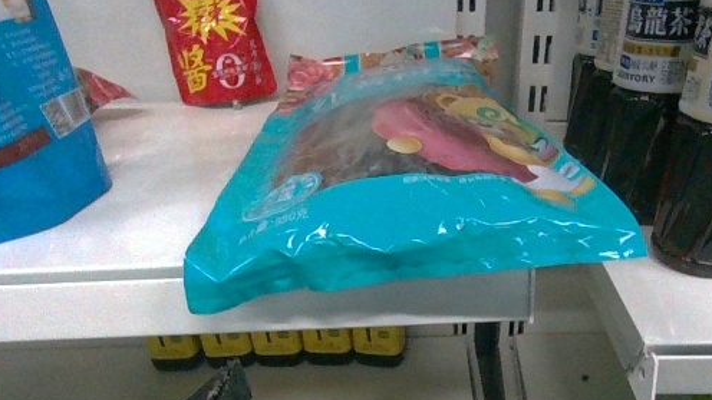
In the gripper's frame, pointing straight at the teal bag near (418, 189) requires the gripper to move down.
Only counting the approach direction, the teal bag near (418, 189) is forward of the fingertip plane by 0.173 m.
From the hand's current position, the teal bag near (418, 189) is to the left.
